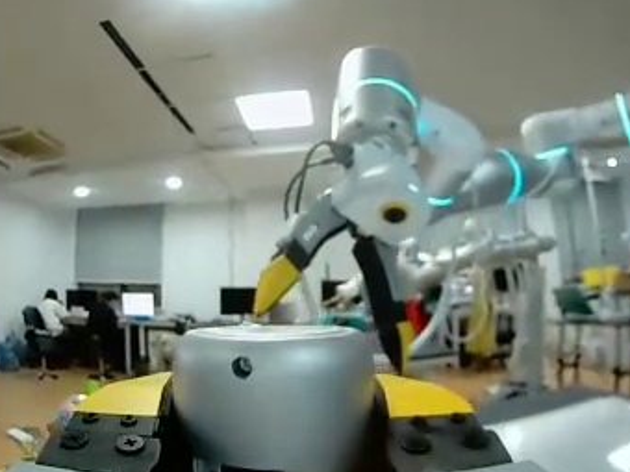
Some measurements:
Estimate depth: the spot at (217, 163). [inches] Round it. It's about 164 in away.
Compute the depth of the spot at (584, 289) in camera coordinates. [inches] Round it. The depth is 163 in.
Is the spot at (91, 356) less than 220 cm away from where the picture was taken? no
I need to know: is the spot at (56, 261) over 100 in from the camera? yes
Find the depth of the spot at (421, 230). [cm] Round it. That's 36 cm.
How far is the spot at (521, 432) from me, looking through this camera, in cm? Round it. 48 cm from the camera.
